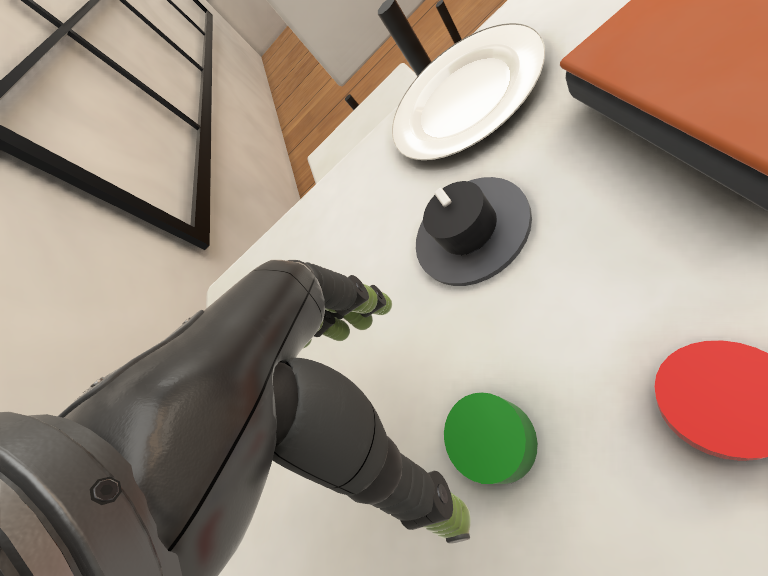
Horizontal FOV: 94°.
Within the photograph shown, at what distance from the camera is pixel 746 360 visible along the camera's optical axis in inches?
6.68

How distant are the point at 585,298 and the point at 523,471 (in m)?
0.12

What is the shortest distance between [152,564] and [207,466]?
0.052ft

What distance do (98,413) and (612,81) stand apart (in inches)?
12.50

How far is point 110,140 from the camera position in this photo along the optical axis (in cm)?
109.7

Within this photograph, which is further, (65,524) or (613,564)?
(613,564)

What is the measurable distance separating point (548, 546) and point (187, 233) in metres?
1.11

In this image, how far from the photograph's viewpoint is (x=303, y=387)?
0.10m

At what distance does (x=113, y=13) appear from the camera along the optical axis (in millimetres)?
1656

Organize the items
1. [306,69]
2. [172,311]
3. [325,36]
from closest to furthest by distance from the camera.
[172,311]
[325,36]
[306,69]

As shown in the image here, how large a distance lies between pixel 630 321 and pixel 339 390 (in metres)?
0.21

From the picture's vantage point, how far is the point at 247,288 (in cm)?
11.4

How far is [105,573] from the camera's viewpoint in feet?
0.16

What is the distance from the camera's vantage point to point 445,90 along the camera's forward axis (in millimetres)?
428

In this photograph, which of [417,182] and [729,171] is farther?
[417,182]

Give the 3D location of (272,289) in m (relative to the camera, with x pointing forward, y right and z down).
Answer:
(0.114, -0.036, 0.000)

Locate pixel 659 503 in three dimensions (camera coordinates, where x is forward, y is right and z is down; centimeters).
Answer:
(18.7, 14.4, 11.3)

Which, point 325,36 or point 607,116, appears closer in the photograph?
point 607,116

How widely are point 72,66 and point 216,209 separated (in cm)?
61.2

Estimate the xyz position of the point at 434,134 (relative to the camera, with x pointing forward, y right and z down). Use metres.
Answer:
(0.407, 0.058, -0.175)

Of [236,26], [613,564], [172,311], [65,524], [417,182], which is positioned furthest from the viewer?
[236,26]

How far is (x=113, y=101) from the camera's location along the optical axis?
1.23 metres

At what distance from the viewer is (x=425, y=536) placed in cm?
24.8
